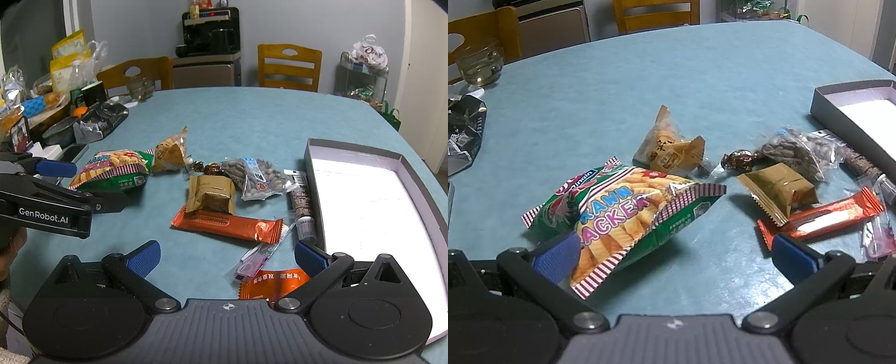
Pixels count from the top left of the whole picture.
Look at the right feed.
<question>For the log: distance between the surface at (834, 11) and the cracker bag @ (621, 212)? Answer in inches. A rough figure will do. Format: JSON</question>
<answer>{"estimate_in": 94}</answer>
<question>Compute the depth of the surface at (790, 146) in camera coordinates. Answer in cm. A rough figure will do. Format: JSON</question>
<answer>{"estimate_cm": 28}</answer>
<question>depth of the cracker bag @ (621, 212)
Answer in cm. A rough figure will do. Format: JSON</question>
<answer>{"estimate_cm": 19}</answer>
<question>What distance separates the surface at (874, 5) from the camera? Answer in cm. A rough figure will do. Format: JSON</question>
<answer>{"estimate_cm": 161}</answer>
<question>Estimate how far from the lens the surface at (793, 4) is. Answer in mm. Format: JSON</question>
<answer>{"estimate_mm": 1504}</answer>
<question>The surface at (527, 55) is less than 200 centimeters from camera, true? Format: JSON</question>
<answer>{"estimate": true}</answer>
